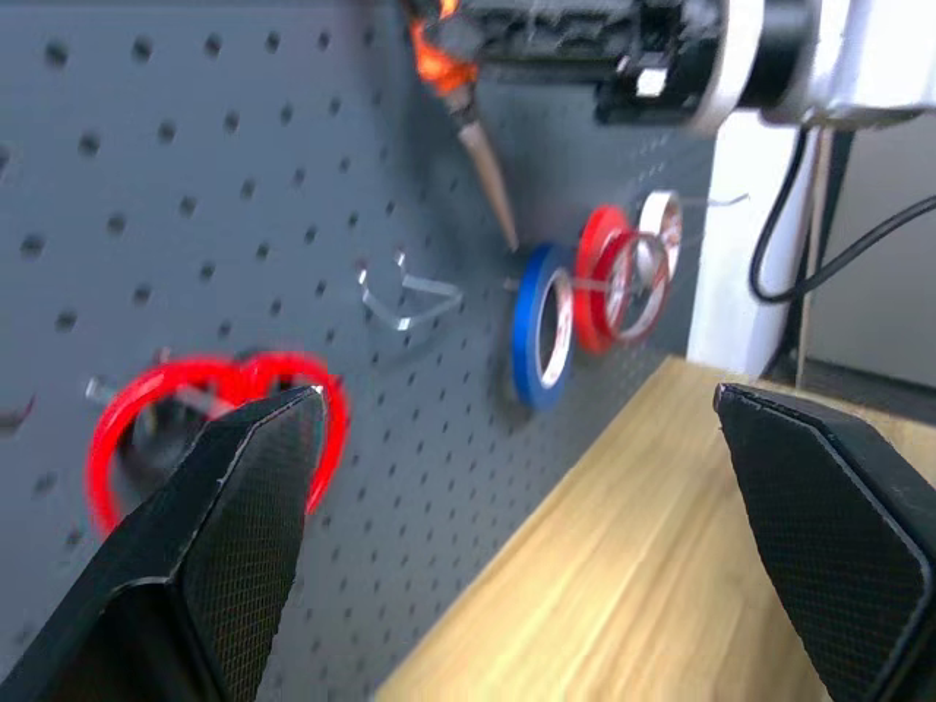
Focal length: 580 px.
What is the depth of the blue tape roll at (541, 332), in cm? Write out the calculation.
Physical span ≈ 10.7 cm
Endpoints: (539, 407), (545, 245)
Apparent span = sqrt((545 - 539)^2 + (407 - 245)^2) = 162 px
Depth = focal length * physical span / apparent span = 580 * 10.7 / 162 = 38.3 cm
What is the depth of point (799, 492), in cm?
7.9
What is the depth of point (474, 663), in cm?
38.0
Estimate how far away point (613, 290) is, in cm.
44.4
